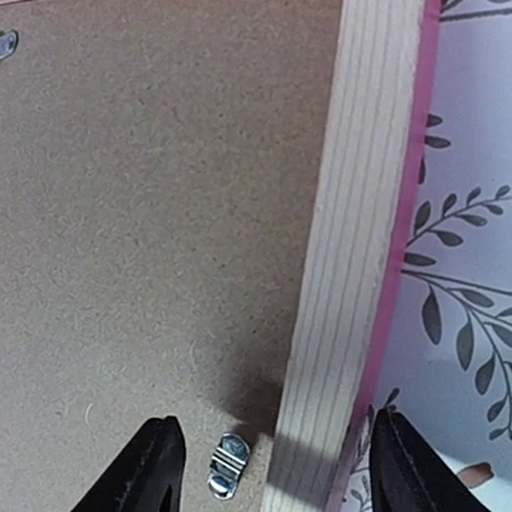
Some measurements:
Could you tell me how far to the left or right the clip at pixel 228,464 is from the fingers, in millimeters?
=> Left: 11 millimeters
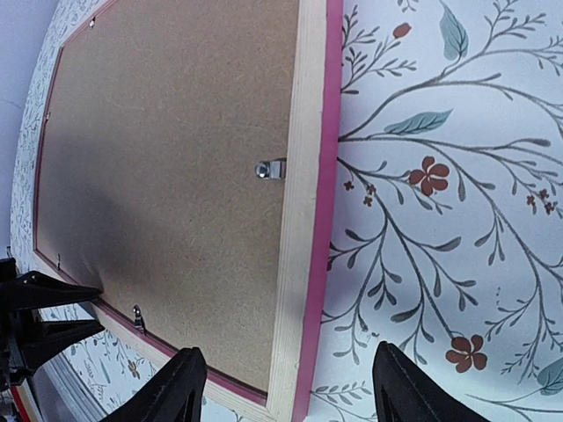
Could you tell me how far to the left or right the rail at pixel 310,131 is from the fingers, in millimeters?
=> Right: 10 millimeters
